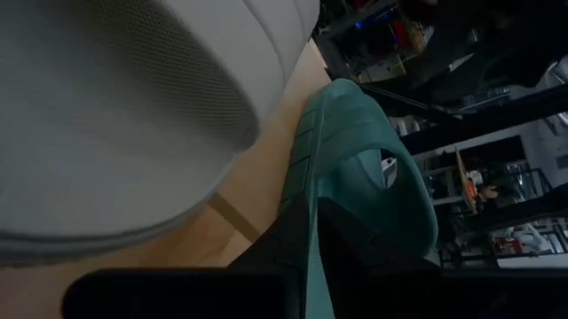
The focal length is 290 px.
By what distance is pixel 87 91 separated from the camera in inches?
2.44

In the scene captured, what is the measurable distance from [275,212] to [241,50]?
0.329 ft

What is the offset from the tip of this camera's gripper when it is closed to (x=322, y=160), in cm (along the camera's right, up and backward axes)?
(0.9, 2.0, -4.4)

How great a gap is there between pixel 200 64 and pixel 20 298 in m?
0.205

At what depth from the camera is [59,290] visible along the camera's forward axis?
190 millimetres

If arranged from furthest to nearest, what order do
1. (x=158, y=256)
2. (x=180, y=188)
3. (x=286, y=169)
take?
(x=158, y=256)
(x=286, y=169)
(x=180, y=188)

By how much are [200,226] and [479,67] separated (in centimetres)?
27.4

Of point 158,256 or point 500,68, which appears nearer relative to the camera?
point 500,68

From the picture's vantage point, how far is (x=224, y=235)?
12.39 inches

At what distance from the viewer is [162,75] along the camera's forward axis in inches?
2.78

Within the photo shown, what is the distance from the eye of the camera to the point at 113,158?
0.064 m

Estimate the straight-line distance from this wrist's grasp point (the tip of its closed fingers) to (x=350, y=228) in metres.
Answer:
0.033

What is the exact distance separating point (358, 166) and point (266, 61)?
0.126 meters

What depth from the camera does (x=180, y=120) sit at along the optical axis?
0.079 meters

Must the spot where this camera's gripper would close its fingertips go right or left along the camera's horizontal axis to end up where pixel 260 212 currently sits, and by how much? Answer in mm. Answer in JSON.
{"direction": "left", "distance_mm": 24}

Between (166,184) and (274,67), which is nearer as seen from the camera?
(166,184)

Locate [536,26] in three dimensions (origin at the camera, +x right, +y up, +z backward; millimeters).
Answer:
(152, 82, -172)

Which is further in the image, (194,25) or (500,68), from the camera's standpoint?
(500,68)

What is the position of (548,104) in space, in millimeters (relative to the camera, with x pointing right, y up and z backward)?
(422, 93, -456)

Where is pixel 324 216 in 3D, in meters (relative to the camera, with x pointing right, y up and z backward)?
(0.012, -0.017, -0.090)

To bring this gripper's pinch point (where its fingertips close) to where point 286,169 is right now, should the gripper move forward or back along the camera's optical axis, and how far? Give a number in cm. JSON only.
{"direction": "forward", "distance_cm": 7.4}

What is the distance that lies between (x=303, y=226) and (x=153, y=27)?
0.061 m

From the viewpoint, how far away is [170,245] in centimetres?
26.1

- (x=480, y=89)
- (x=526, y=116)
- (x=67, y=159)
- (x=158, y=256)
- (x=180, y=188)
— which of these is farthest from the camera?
(x=526, y=116)

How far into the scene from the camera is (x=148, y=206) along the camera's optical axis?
0.069 metres

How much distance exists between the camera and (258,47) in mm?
87

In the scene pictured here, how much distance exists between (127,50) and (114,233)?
0.134ft
